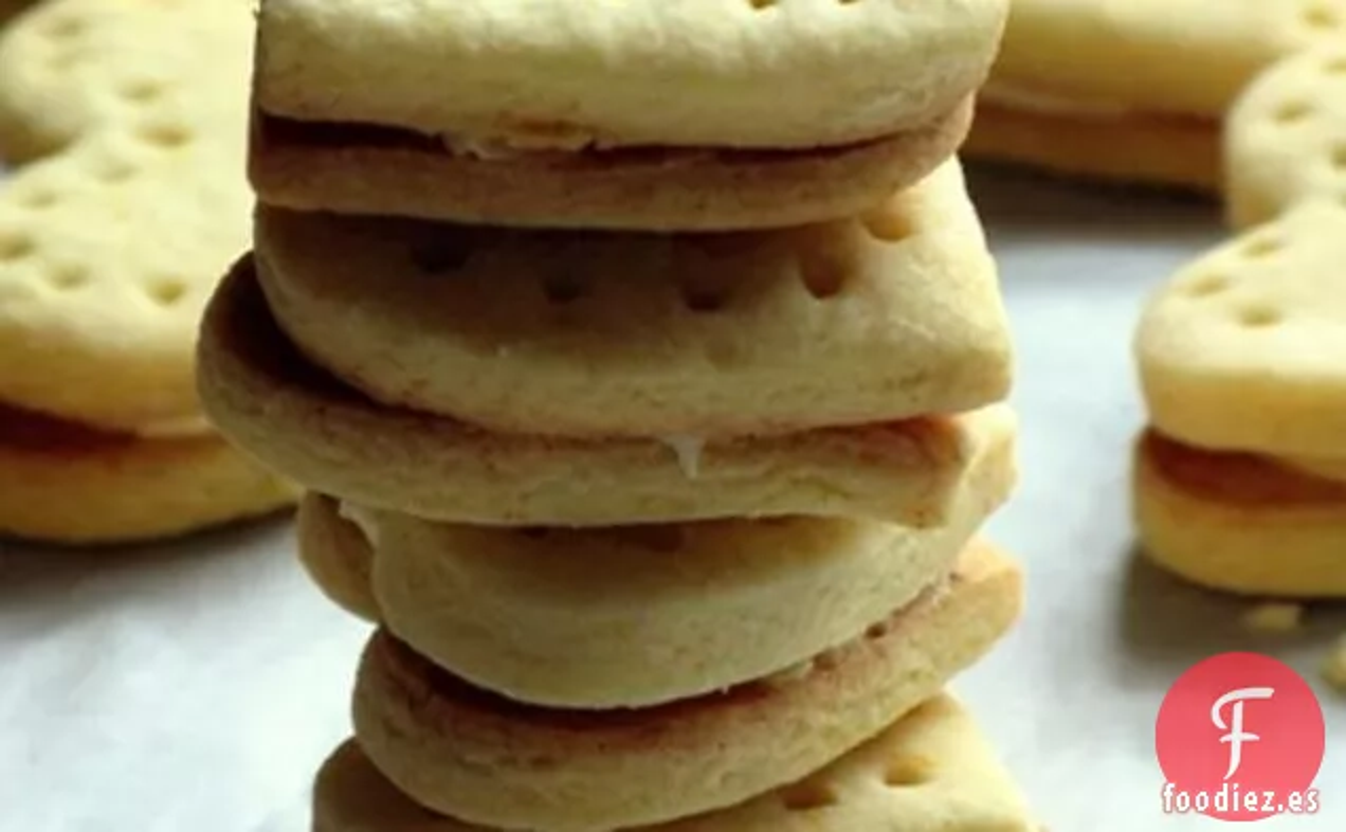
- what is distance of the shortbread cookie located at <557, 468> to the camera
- 289 millimeters
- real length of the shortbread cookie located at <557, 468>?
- 55 millimeters
